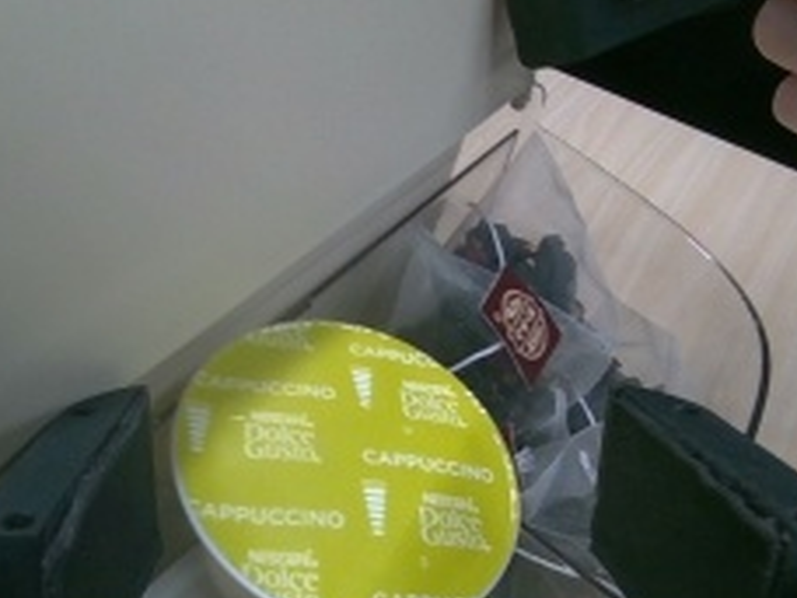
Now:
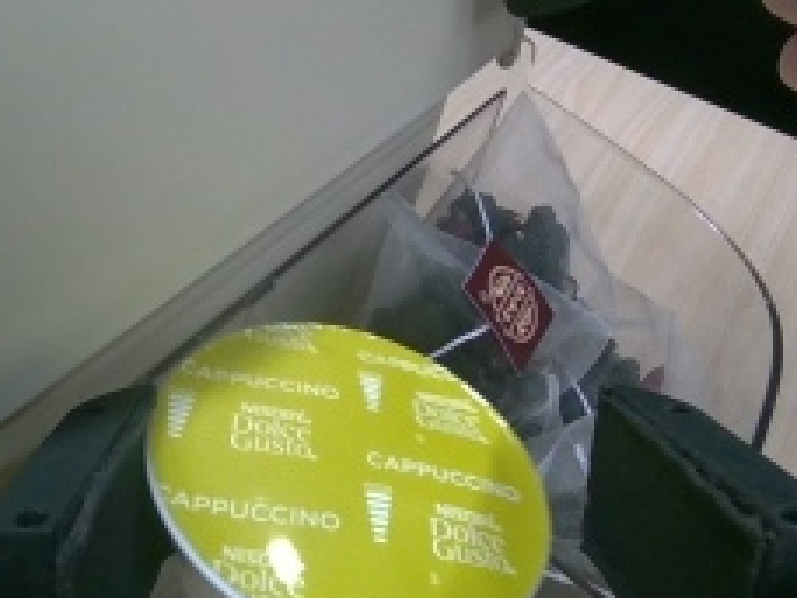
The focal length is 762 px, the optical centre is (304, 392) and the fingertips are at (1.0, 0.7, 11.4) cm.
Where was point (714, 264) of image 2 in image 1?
[715, 291]
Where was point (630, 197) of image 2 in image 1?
[636, 229]
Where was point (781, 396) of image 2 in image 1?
[774, 416]
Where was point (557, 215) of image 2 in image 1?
[565, 244]
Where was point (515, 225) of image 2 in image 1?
[526, 253]
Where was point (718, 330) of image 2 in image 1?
[717, 353]
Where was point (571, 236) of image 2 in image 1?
[578, 263]
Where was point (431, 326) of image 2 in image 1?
[449, 344]
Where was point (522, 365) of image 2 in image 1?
[532, 380]
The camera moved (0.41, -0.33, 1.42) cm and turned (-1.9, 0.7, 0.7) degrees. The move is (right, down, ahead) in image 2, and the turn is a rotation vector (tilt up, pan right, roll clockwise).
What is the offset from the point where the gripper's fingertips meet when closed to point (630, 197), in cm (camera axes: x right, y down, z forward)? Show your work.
In image 1: (636, 229)
Lens distortion: small
With the camera's turn undone = (636, 229) rotated by (1.9, -0.7, -0.7) degrees = (625, 199)
Parallax in x = 625 - 630 = -5 px, too small to triangulate
Depth by eye: about 16.6 cm
Right of the camera = (x - centre x) * depth / focal length = (630 - 304) * 16.6 / 762 = 7.1 cm
Down from the camera = (y - centre y) * depth / focal length = (197 - 392) * 16.6 / 762 = -4.2 cm
From the fingertips = (right, down, depth) - fingertips = (7.1, -4.2, 16.6) - (1.0, 0.7, 11.4) = (6.1, -4.9, 5.2) cm
Between the fingers? no
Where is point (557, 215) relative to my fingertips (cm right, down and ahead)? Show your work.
In image 1: (565, 244)
Lens distortion: small
With the camera's turn undone = (565, 244) rotated by (1.9, -0.7, -0.7) degrees = (554, 215)
Parallax in x = 554 - 557 = -3 px, too small to triangulate
Depth by eye: about 16.3 cm
Right of the camera = (x - centre x) * depth / focal length = (557 - 304) * 16.3 / 762 = 5.4 cm
Down from the camera = (y - centre y) * depth / focal length = (215 - 392) * 16.3 / 762 = -3.8 cm
From the fingertips = (right, down, depth) - fingertips = (5.4, -3.8, 16.3) - (1.0, 0.7, 11.4) = (4.4, -4.5, 4.9) cm
Between the fingers? no
